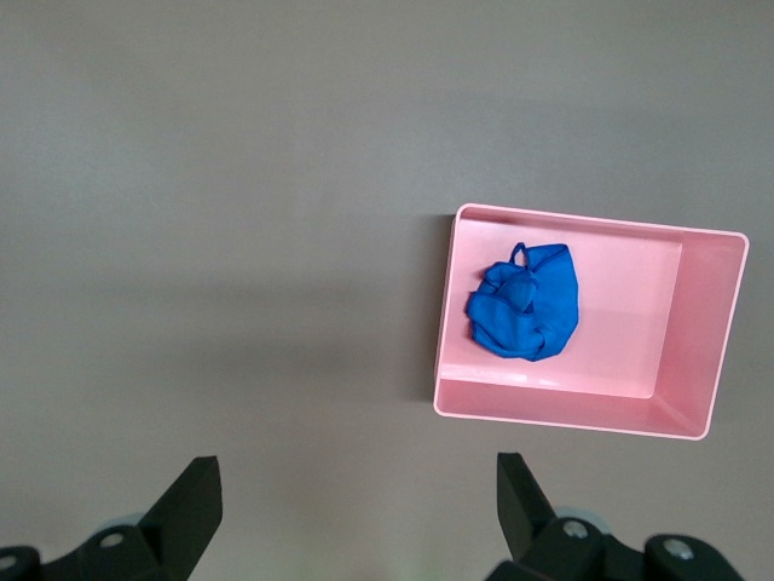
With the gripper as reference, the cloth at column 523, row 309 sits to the right.
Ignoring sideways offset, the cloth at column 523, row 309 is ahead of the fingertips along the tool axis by 41.2 cm.
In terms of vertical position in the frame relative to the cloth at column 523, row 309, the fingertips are further down.
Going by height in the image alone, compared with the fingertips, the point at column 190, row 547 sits lower.
